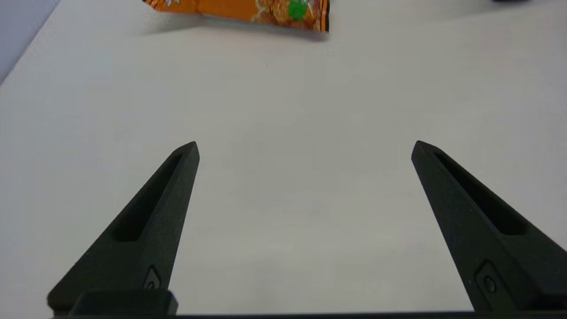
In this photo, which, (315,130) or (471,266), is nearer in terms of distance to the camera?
(471,266)

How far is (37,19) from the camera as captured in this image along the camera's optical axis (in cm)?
40.2

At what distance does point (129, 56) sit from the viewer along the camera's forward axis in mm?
336

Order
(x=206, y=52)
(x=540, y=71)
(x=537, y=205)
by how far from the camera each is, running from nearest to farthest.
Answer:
(x=537, y=205), (x=540, y=71), (x=206, y=52)

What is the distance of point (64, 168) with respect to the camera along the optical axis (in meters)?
0.253

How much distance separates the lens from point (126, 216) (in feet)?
0.262

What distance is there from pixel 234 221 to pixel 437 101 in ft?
0.634

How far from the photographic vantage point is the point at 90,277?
63 mm

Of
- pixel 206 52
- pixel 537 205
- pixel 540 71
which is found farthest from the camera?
pixel 206 52

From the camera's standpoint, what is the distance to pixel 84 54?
1.152 ft

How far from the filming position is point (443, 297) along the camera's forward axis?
16.2 centimetres

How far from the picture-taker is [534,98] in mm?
230

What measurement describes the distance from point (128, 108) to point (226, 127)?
0.370 ft

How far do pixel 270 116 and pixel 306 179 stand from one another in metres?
0.072

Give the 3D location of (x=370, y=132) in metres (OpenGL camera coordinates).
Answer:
(0.067, 0.025, -0.232)

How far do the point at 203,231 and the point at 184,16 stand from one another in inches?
11.90

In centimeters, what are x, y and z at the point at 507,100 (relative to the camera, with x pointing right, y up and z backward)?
(18.1, 5.2, -23.2)

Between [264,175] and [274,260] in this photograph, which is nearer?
[274,260]

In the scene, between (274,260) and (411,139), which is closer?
(274,260)

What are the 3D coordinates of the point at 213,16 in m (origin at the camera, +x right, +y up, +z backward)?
(-0.094, 0.185, -0.359)

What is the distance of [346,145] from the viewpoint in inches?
8.95

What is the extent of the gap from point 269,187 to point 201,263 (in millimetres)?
70

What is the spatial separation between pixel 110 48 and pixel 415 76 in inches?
13.93
